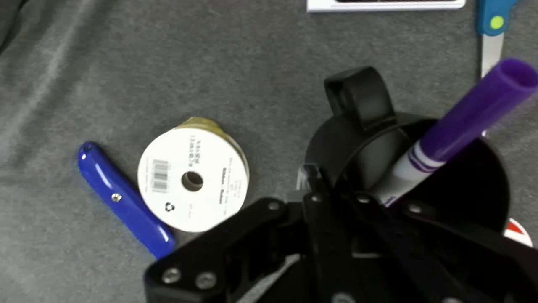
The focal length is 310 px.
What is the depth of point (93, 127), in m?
0.298
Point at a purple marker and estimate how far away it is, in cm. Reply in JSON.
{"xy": [509, 84], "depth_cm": 8.9}
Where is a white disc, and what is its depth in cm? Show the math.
Position in the image: (189, 204)
Endpoints: (146, 204), (237, 151)
Size in the image = sqrt((237 - 146)^2 + (204 - 151)^2) = 105 px
Actual size ≈ 10.1 cm
Depth = focal length * actual size / size in the image = 310 * 10.1 / 105 = 29.8 cm
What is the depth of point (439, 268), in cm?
8.1
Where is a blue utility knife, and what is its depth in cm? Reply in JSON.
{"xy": [120, 196], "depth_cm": 29.9}
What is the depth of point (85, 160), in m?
0.294
